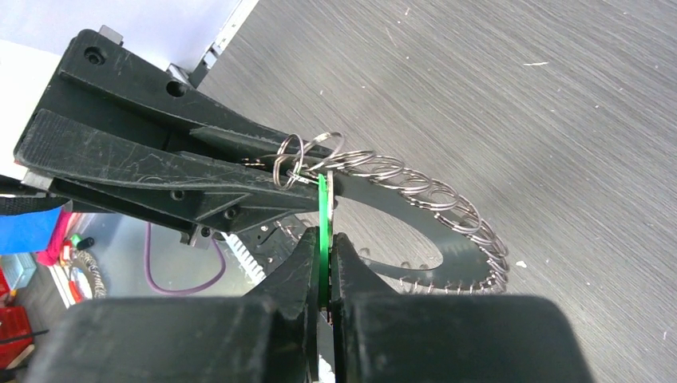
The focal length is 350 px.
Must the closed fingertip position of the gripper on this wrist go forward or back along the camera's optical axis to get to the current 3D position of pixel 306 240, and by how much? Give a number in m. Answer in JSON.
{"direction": "back", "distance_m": 0.024}

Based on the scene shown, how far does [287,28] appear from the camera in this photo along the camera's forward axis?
1.873ft

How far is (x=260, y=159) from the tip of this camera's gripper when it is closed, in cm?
4.6

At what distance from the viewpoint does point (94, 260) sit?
75.6cm

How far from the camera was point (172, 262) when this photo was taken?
0.659 metres

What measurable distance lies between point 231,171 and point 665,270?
447 millimetres

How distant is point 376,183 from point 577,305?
38.4 centimetres

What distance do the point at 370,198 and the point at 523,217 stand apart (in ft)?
1.128

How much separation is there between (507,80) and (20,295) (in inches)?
122.60

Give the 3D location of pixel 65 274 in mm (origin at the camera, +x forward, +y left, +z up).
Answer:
(801, 632, -184)

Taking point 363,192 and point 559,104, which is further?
point 559,104

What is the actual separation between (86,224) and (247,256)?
470mm

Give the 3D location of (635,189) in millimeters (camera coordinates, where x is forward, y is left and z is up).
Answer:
(367, -323, 7)

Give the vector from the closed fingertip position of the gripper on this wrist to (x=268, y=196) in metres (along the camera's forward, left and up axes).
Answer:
(0.008, 0.027, 0.018)

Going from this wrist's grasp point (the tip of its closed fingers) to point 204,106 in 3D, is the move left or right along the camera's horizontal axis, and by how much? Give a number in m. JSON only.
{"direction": "left", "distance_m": 0.053}

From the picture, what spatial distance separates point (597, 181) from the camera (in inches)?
15.01

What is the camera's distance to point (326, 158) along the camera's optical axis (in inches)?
5.52

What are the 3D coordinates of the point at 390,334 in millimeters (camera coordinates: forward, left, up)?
(32, -5, -13)

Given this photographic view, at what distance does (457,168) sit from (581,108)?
0.495ft

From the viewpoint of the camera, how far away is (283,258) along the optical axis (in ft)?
1.795

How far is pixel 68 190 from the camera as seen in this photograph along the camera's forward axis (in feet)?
0.505

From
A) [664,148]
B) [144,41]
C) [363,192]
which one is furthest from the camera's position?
[144,41]

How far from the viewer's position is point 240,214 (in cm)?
18.8

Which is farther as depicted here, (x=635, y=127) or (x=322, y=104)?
(x=322, y=104)

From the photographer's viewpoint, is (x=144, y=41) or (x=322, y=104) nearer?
(x=322, y=104)

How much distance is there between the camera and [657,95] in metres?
0.363

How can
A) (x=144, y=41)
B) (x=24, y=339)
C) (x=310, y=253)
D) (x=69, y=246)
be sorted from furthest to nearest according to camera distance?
(x=24, y=339) → (x=69, y=246) → (x=144, y=41) → (x=310, y=253)
